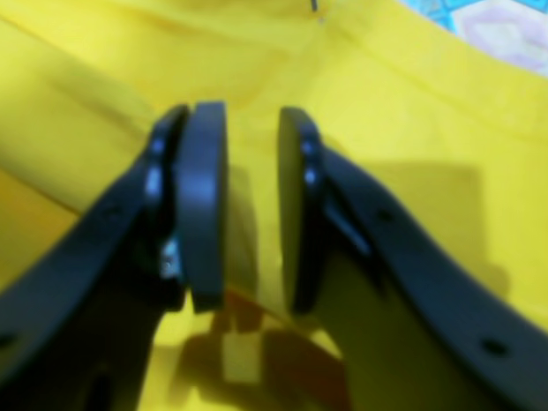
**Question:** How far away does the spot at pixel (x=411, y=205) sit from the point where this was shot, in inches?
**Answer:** ~6.8 in

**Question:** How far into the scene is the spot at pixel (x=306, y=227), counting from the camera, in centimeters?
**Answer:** ~9.0 cm

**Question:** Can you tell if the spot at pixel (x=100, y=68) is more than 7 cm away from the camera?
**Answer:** yes

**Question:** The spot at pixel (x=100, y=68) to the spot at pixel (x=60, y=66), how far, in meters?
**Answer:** ~0.021 m

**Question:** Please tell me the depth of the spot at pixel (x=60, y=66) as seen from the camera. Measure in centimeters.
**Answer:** ~15.7 cm

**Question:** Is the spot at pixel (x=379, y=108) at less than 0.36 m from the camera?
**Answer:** yes

